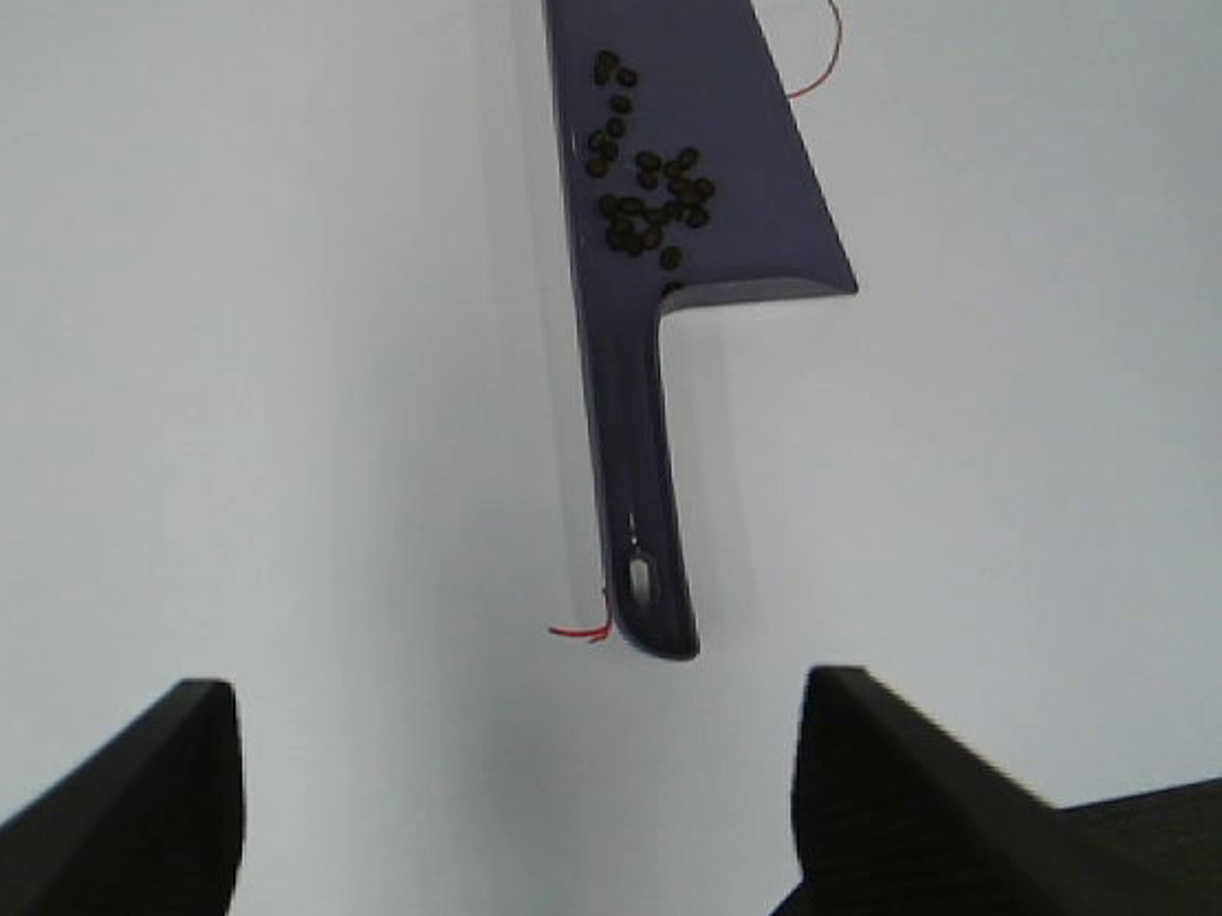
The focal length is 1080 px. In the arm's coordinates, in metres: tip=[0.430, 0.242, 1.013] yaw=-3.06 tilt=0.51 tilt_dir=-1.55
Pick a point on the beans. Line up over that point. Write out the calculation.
Beans: at (650, 183)
Where the gripper would land: (469, 662)
Gap right in the image ≈ 0.070 m
Gap up in the image ≈ 0.193 m
Image right, in the arm's axes = (cos(yaw), sin(yaw)) = (cos(-3.06), sin(-3.06)) = (-0.997, -0.082)
Image up, in the arm's axes = (-sin(yaw), cos(yaw)) = (0.082, -0.997)
Move = gap right * image right + gap up * image up = 0.070 * (-0.997, -0.082) + 0.193 * (0.082, -0.997) = (-0.054, -0.198) m
Target = tip + move = (0.430, 0.242) + (-0.054, -0.198) = (0.376, 0.044) m
Distance to move = sqrt((-0.054)^2 + (-0.198)^2) = 0.205 m
Lined up to begin with (within 0.02 m)? 0.205 >= 0.02, so no
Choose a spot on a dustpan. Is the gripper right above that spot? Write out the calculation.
Dustpan: at (639, 459)
Where the gripper would land: (469, 662)
Gap right in the image ≈ 0.065 m
Gap up in the image ≈ 0.078 m
Image right, in the arm's axes = (cos(yaw), sin(yaw)) = (cos(-3.06), sin(-3.06)) = (-0.997, -0.082)
Image up, in the arm's axes = (-sin(yaw), cos(yaw)) = (0.082, -0.997)
Move = gap right * image right + gap up * image up = 0.065 * (-0.997, -0.082) + 0.078 * (0.082, -0.997) = (-0.058, -0.083) m
Target = tip + move = (0.430, 0.242) + (-0.058, -0.083) = (0.372, 0.159) m
Distance to move = sqrt((-0.058)^2 + (-0.083)^2) = 0.101 m
Lined up (within 0.02 m)? 0.101 >= 0.02, so no
